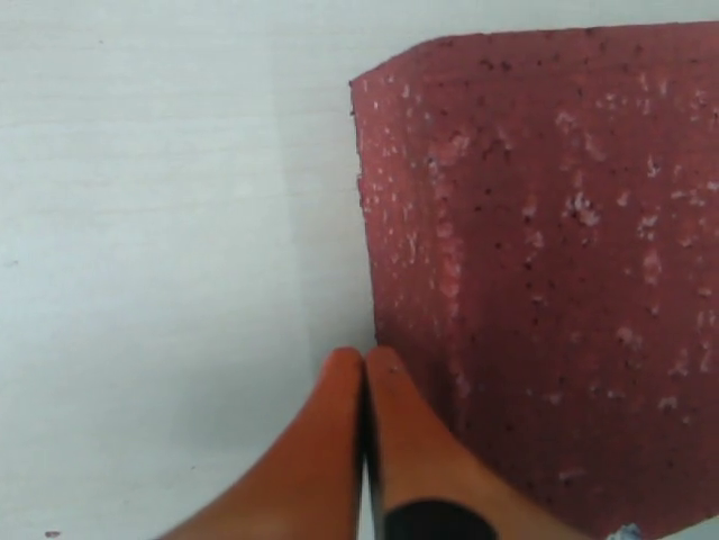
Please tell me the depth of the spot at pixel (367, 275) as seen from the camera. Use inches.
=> 6.1in
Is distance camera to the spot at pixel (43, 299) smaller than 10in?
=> Yes
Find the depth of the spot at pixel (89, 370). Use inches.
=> 5.4in
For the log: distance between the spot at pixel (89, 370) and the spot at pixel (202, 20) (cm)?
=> 9.1cm
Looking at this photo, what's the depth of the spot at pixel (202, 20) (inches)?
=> 5.4in
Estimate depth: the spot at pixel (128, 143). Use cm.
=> 13.4cm
